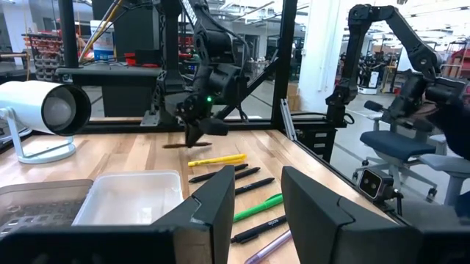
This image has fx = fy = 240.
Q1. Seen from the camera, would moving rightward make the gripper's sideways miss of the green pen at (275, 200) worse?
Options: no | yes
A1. no

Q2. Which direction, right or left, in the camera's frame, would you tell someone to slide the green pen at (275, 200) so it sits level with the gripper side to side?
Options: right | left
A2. left

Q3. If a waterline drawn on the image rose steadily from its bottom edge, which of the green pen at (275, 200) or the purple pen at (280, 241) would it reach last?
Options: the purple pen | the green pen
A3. the green pen

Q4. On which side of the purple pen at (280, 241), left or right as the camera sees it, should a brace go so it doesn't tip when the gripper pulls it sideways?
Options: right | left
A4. left

